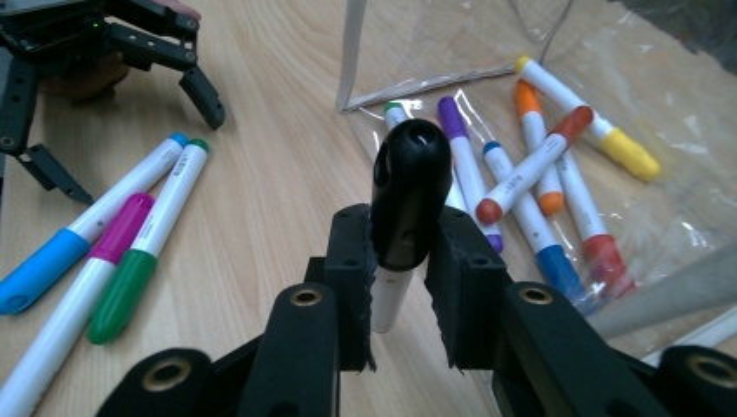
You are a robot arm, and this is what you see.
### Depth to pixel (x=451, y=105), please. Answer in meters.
0.283

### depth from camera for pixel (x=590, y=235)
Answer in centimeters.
22.6

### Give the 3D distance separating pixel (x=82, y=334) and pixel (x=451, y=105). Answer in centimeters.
26.6

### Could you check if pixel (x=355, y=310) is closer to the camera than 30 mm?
no

